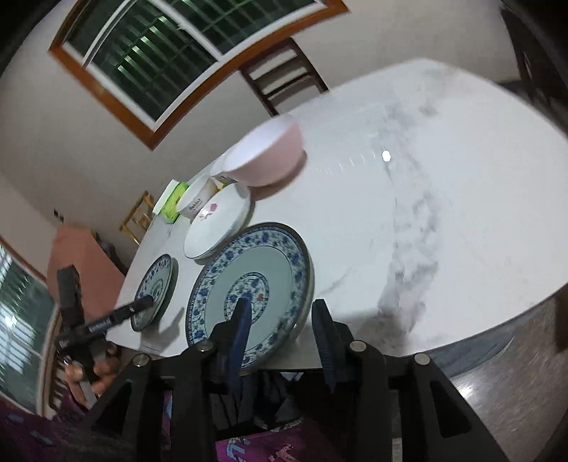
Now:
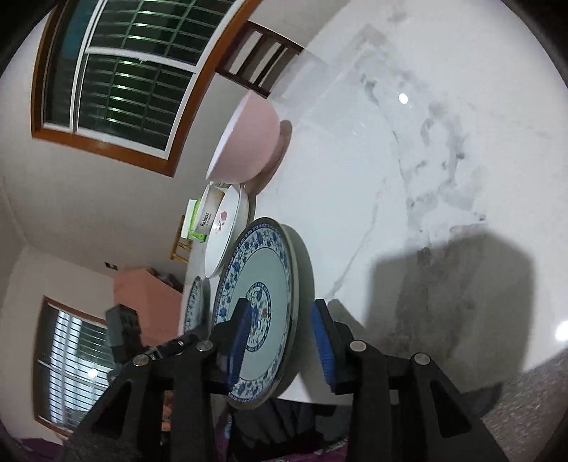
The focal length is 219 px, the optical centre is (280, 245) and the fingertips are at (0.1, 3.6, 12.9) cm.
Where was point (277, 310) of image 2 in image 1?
[276, 297]
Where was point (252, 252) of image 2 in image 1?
[252, 247]
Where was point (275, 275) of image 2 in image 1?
[278, 269]
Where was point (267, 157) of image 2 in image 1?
[280, 175]
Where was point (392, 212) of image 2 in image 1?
[383, 246]
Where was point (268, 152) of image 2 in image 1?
[282, 171]
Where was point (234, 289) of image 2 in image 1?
[221, 274]
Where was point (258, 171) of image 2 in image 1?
[267, 183]
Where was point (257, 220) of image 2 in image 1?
[268, 223]
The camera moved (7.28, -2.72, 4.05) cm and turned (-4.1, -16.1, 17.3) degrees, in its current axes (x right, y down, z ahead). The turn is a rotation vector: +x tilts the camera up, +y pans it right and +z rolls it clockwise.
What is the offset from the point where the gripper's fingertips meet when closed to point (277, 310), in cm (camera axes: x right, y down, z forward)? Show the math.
Same point in image 1: (276, 297)
Lens distortion: small
Corrected for the turn = (276, 297) rotated by (4.1, 16.1, -17.3) degrees = (352, 272)
Parallax in x = 352 - 277 = 75 px
Pixels from centre = 352 - 280 = 72 px
Depth = (focal length · move right - pixels from centre · move ahead) / parallax = (219 · 7.28 - 72 · 4.05) / 75 = (1594.32 - 291.6) / 75 = 1302.72 / 75 = 17.4 cm
Right of the camera ≈ -0.3 cm
Down from the camera ≈ 5.3 cm
Offset = (right, down, depth) - fingertips = (-0.3, 5.3, 17.4) - (0.1, 3.6, 12.9) = (-0.4, 1.7, 4.5) cm
Would closing now pinch that exact spot? no
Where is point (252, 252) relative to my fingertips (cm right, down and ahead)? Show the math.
Same point in image 1: (252, 247)
Lens distortion: small
Corrected for the turn = (252, 247) rotated by (4.1, 16.1, -17.3) degrees = (313, 230)
Parallax in x = 313 - 252 = 61 px
Pixels from centre = 313 - 280 = 33 px
Depth = (focal length · move right - pixels from centre · move ahead) / parallax = (219 · 7.28 - 33 · 4.05) / 61 = (1594.32 - 133.65) / 61 = 1460.67 / 61 = 23.9 cm
Right of the camera = (x - centre x) · depth / focal length = (252 - 280) · 23.9 / 219 = -3.1 cm
Down from the camera = (y - centre y) · depth / focal length = (252 - 245) · 23.9 / 219 = 0.8 cm
Offset = (right, down, depth) - fingertips = (-3.1, 0.8, 23.9) - (0.1, 3.6, 12.9) = (-3.2, -2.8, 11.0) cm
Would closing now pinch that exact spot? no
